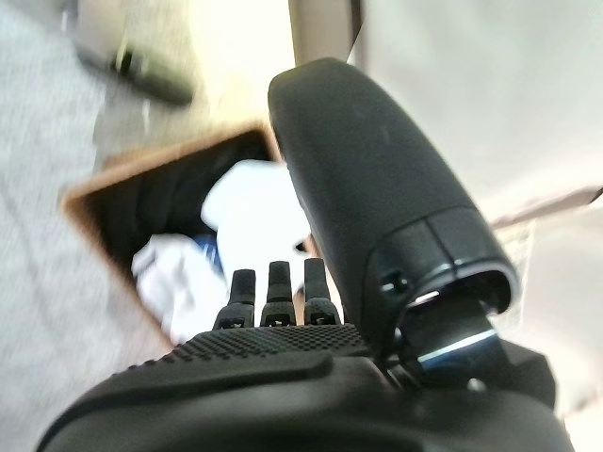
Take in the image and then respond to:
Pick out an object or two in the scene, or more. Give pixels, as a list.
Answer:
- white clothes [249, 202]

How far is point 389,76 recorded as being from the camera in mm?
397

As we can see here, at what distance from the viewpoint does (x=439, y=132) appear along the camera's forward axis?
38.2cm

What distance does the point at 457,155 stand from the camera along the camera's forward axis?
1.263 ft

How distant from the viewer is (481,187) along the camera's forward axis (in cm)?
39.7
